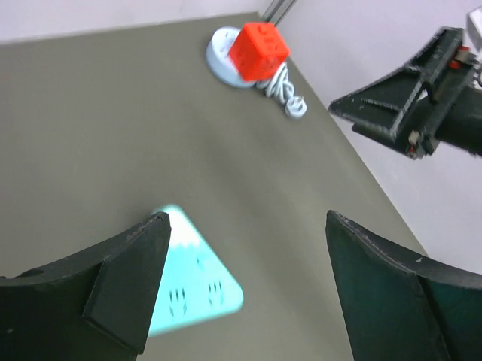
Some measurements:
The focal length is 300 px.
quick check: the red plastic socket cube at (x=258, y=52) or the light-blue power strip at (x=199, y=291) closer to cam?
the light-blue power strip
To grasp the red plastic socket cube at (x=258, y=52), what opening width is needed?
around 8.1 centimetres
